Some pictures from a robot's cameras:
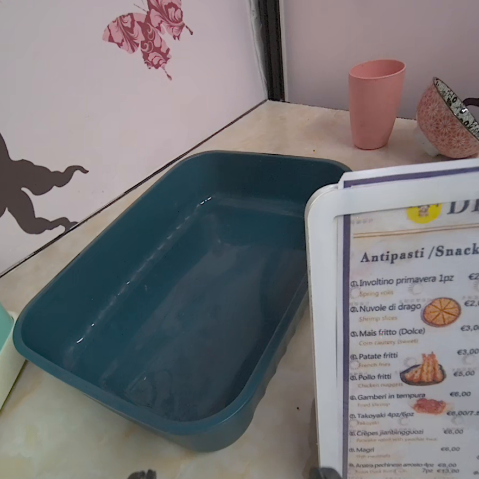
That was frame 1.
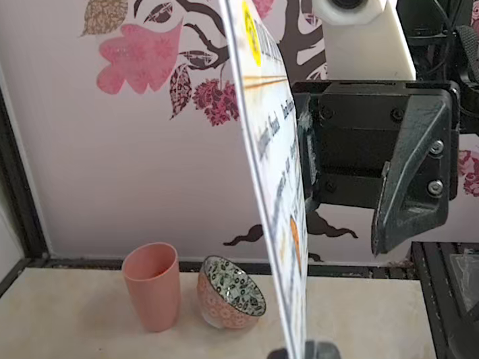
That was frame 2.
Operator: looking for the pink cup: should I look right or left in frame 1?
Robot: Right.
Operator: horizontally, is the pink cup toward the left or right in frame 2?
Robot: Left.
